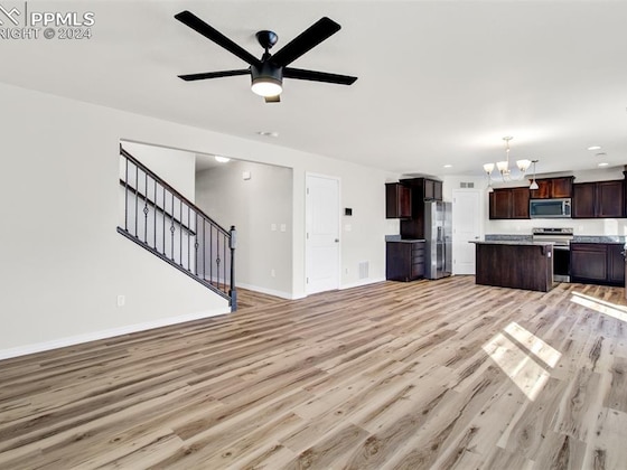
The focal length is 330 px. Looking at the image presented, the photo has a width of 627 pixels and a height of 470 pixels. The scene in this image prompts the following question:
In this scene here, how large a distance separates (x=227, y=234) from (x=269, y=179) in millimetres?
1529

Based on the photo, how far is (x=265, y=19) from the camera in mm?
2103

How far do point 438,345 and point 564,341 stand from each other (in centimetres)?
137

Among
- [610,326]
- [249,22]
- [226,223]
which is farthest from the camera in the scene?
[226,223]

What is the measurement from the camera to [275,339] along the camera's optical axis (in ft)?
11.7

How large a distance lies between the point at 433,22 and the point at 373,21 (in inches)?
15.3

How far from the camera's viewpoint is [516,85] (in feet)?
10.0

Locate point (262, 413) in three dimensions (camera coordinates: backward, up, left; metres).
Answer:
(-2.15, -1.16, 0.33)

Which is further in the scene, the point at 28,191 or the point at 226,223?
the point at 226,223

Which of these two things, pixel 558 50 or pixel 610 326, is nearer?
pixel 558 50

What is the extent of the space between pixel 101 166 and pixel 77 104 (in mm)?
640

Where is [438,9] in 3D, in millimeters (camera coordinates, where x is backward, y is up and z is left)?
(-2001, 1358, -752)

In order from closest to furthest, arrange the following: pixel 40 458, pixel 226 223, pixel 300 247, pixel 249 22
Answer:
pixel 40 458 → pixel 249 22 → pixel 300 247 → pixel 226 223

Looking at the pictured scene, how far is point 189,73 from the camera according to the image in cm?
287

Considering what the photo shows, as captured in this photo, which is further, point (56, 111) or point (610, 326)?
point (610, 326)

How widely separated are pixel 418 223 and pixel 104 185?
21.0 feet

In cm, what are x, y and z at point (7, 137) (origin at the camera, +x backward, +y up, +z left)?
(-305, 90, 283)

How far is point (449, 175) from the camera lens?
829cm

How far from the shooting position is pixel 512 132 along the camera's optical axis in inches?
178

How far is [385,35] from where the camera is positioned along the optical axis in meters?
2.27

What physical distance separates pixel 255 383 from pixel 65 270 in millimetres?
2339

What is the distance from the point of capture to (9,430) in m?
1.99

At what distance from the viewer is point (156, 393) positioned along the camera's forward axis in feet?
7.94
